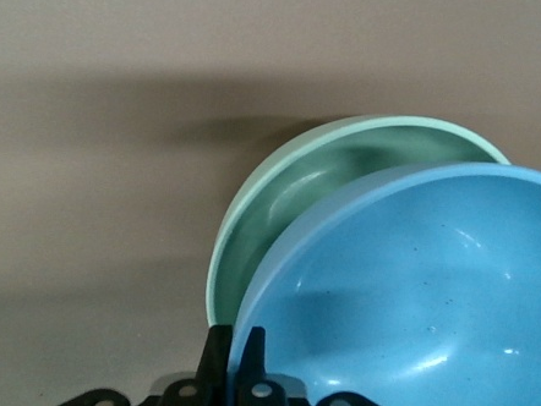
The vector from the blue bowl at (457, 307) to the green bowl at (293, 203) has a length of 7.7cm.
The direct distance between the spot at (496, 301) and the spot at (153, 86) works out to 15.5cm.
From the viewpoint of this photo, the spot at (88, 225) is 21.3cm away.
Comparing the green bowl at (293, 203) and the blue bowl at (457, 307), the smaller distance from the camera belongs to the blue bowl.
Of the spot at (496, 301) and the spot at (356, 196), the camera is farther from the spot at (496, 301).
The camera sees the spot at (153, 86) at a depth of 19.4cm.
